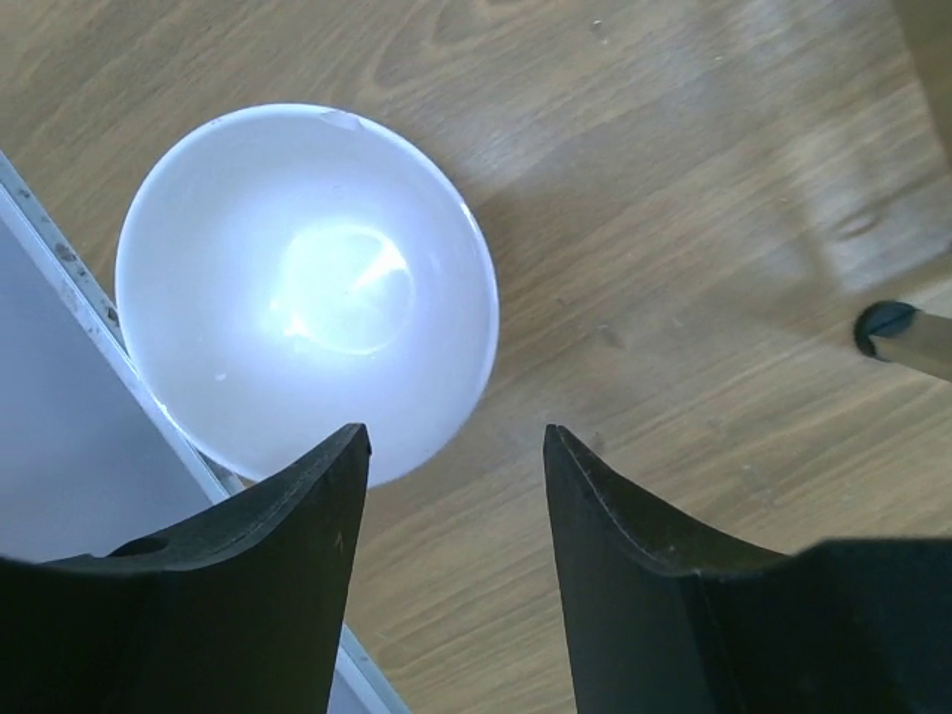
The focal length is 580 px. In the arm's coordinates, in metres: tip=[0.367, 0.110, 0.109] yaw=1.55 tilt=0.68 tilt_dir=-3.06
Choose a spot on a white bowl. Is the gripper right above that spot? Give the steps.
White bowl: pixel (305, 281)
Where the gripper would land: (466, 407)
Gap right in the image ≈ -0.067 m
Gap up in the image ≈ 0.035 m
Image right, in the arm's axes = (cos(yaw), sin(yaw)) = (cos(1.55), sin(1.55)) = (0.021, 1.000)
Image up, in the arm's axes = (-sin(yaw), cos(yaw)) = (-1.000, 0.021)
Move = gap right · image right + gap up · image up = -0.067 · (0.021, 1.000) + 0.035 · (-1.000, 0.021) = (-0.036, -0.066) m
New position = tip + move = (0.367, 0.110) + (-0.036, -0.066) = (0.331, 0.044) m
Length of the move = √((-0.036)² + (-0.066)²) = 0.075 m
Lined up (within 0.02 m)? 0.075 ≥ 0.02, so no
